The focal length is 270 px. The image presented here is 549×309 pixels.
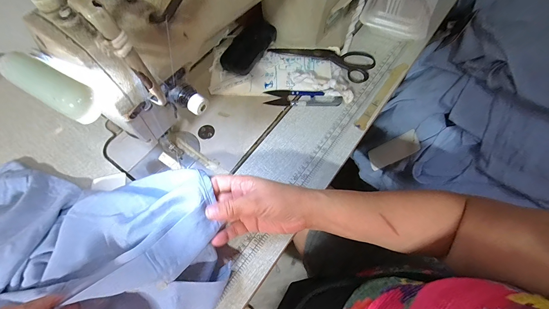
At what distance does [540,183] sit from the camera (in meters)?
0.424

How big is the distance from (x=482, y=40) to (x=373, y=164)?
30.5cm

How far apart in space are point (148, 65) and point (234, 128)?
189 millimetres

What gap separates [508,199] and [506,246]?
0.294 m

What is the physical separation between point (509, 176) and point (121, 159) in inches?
24.09

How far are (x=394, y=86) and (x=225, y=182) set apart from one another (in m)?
0.313

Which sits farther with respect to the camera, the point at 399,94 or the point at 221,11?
the point at 399,94

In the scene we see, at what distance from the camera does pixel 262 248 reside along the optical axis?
1.066ft

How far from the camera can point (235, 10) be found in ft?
0.869

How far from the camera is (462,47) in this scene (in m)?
0.519

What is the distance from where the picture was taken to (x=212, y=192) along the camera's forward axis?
1.012 ft

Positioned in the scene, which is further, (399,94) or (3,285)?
(399,94)

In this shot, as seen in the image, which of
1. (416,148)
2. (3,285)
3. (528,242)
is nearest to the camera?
(528,242)

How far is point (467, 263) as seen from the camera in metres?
0.296

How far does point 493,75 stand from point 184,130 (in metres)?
0.520

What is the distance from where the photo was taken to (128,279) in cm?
24.6

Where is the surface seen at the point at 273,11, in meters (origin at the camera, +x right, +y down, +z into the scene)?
(-0.002, -0.225, 0.420)

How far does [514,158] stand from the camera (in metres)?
0.431

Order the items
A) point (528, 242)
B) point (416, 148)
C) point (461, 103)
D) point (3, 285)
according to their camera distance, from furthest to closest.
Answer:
point (416, 148), point (461, 103), point (3, 285), point (528, 242)

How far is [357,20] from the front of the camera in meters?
0.460

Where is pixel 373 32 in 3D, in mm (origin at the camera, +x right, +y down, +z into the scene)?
(170, -209, 456)

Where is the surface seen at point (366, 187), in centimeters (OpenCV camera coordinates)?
(24.0, 8.4, 69.2)

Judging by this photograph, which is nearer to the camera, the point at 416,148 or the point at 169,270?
the point at 169,270
